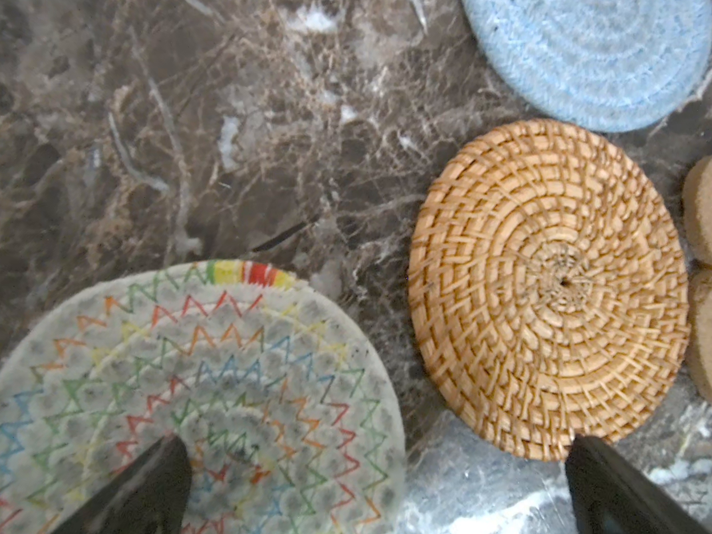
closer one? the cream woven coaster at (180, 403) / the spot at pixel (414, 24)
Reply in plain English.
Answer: The closer one is the cream woven coaster at (180, 403).
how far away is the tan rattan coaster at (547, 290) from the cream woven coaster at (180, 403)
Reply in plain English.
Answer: Looks like 0.114 m.
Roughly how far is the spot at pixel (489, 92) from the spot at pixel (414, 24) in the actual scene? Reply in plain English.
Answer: Roughly 0.035 m in a straight line.
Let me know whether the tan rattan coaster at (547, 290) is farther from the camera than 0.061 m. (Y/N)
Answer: Y
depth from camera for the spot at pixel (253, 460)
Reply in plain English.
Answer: Looks like 0.108 m.
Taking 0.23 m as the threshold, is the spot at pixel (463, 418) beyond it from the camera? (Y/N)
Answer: N
